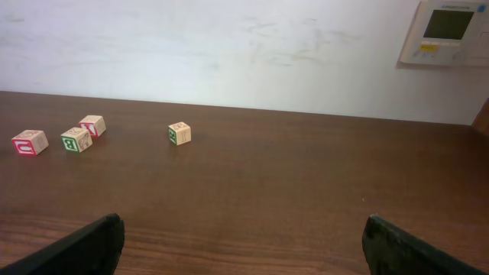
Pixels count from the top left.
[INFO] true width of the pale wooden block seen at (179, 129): 4 cm.
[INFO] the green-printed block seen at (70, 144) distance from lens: 42 cm.
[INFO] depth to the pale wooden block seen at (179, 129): 45 cm.
